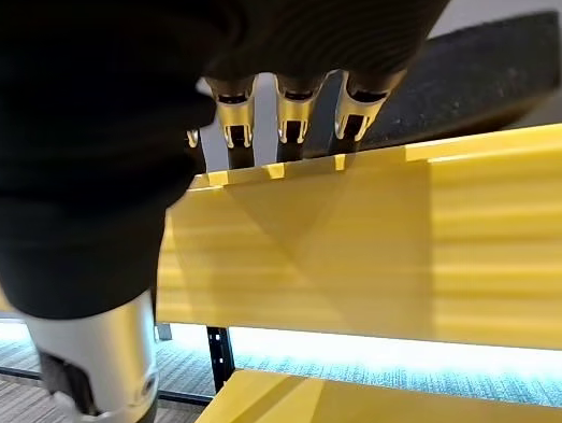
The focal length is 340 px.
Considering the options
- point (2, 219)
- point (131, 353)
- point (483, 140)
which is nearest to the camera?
point (2, 219)

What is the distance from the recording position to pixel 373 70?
92 millimetres

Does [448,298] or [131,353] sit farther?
[448,298]

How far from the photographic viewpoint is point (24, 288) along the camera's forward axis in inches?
2.34

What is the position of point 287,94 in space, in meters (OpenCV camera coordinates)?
(0.002, -0.044, 0.132)

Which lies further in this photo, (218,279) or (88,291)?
(218,279)

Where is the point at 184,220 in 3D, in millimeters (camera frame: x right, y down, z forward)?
(-43, 4, 147)

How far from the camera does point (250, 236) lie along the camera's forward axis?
137mm

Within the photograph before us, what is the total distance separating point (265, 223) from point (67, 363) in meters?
0.081

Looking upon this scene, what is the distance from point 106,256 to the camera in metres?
0.060

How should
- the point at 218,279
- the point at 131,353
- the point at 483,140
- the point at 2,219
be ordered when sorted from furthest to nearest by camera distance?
the point at 218,279
the point at 483,140
the point at 131,353
the point at 2,219

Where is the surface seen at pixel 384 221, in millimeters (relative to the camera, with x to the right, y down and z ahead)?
(33, 3, 112)

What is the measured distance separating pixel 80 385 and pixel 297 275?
80mm

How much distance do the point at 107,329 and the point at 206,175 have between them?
82mm

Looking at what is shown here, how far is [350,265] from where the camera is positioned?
0.119 meters

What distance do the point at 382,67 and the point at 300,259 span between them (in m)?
0.070

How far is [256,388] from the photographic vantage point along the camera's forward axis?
0.569 meters

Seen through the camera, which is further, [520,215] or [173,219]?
[173,219]

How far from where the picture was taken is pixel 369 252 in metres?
0.116

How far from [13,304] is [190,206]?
8.5 centimetres

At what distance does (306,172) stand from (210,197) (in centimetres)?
4.4

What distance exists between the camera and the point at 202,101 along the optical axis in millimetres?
63

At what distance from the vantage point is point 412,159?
107 mm
